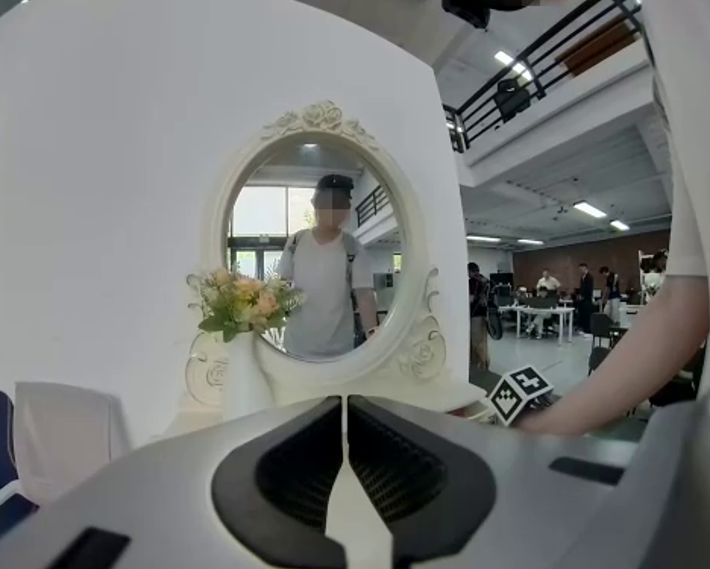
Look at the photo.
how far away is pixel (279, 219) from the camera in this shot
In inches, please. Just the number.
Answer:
21.2
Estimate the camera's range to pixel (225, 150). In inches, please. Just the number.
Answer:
17.4
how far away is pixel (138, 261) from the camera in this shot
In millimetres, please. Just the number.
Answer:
387
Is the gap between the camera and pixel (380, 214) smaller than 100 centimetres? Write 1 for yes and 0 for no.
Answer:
1
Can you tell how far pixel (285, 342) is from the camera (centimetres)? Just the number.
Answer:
52.5
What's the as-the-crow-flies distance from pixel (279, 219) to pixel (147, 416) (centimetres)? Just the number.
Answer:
58.7
